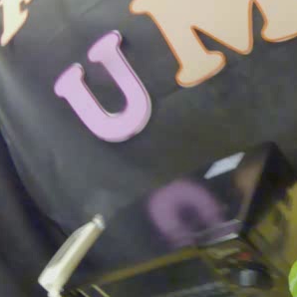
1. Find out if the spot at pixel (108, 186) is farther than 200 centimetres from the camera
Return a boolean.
false
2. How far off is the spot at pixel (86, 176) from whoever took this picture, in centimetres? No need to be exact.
102 centimetres
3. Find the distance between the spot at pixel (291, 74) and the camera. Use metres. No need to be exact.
0.65 metres
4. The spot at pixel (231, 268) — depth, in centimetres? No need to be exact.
28 centimetres
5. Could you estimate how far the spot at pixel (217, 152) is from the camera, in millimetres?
813 millimetres
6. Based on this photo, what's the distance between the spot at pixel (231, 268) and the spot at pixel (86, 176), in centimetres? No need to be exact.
79 centimetres
